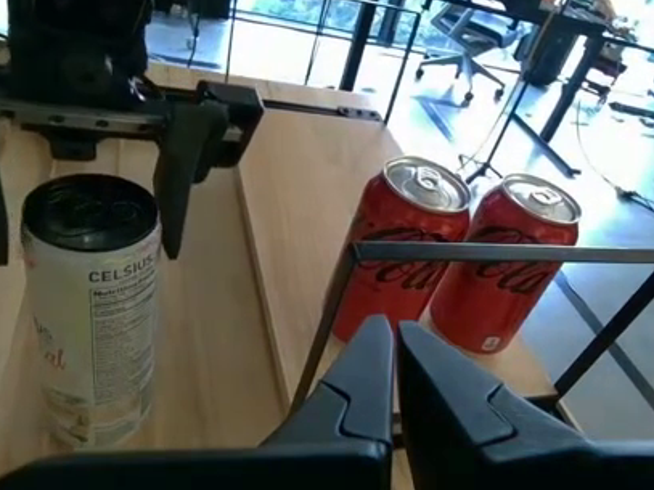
Checking the spot at (x=245, y=31) against the spot at (x=68, y=431), the one with less depth is the spot at (x=68, y=431).
Between the spot at (x=188, y=225) and the spot at (x=294, y=50), the distance is 9.7 feet.
Looking through the camera, the spot at (x=574, y=129) is about 11.8 feet away.
The range from the camera to the spot at (x=648, y=421) is 5.3 feet.
In this photo, of the spot at (x=365, y=85) and the spot at (x=188, y=225), the more distant one is the spot at (x=365, y=85).
Relative to the camera, the spot at (x=294, y=50) sits at a depth of 10.5 feet.
